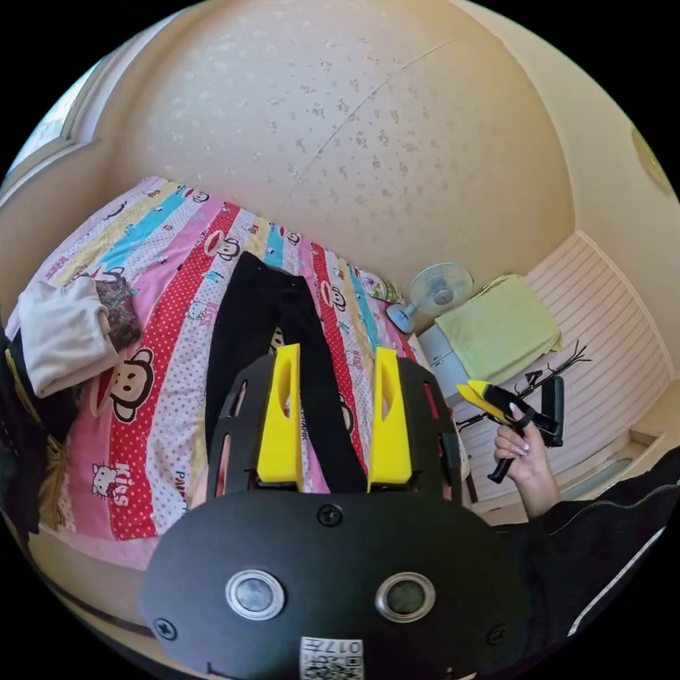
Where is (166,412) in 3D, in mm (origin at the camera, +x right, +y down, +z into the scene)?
(-470, 188, 428)

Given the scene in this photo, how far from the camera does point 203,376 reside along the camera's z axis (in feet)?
1.839

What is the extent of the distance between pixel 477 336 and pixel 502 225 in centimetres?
136.0

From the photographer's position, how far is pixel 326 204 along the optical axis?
1408mm

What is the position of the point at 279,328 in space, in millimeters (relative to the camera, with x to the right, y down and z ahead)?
(-261, -51, 882)

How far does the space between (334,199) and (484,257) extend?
1831mm

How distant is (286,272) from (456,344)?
2269mm

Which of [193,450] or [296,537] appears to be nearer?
[296,537]

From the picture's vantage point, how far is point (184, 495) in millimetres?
335

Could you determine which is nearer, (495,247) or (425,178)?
(425,178)

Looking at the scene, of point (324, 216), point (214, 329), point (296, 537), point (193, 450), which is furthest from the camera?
point (324, 216)

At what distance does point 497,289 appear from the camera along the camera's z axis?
2.284 m

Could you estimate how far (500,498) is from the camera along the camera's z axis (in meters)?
1.868

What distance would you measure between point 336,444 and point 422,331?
2.624m

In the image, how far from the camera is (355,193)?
4.498 feet

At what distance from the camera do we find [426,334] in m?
2.878

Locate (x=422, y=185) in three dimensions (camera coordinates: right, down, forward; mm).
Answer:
(651, -1244, 1351)

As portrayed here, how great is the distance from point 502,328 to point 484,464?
1.956 meters

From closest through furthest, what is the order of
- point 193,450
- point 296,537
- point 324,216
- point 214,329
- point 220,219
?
point 296,537 → point 193,450 → point 214,329 → point 220,219 → point 324,216

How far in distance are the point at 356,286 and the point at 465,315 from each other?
1729mm

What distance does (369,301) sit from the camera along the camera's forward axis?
1.693m

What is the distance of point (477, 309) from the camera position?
2.401 meters

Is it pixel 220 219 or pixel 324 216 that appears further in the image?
pixel 324 216
